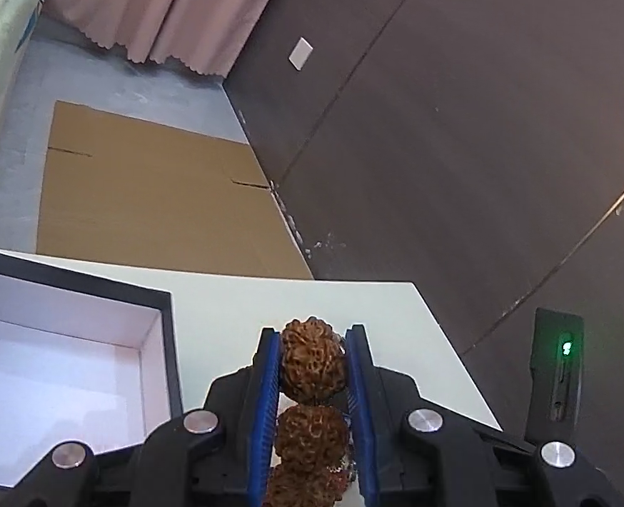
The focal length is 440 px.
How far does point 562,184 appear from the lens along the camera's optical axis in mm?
678

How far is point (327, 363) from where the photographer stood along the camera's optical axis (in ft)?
0.37

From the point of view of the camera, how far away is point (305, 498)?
0.11m

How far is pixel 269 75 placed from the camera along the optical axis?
1450mm

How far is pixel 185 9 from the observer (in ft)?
4.38

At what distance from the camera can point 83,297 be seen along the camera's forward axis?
20.5 centimetres

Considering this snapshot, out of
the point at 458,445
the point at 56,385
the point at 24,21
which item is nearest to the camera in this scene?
the point at 458,445

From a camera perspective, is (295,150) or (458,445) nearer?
(458,445)

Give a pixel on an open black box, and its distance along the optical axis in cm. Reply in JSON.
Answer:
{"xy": [68, 378], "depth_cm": 21.5}

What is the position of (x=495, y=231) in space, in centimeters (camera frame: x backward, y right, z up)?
(-78.1, 34.6, 3.8)

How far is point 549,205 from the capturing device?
2.284ft

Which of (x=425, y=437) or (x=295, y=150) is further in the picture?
(x=295, y=150)

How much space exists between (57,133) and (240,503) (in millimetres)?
1202

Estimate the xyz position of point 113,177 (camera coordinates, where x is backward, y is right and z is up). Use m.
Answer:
(-1.018, -0.503, 0.186)

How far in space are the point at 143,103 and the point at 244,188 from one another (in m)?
0.47

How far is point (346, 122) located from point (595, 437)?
94.0cm

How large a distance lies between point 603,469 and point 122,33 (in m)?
1.83

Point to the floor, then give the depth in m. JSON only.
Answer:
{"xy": [121, 83], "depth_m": 1.335}

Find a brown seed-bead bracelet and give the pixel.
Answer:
(305,361)

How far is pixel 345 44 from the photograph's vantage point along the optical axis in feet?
3.78
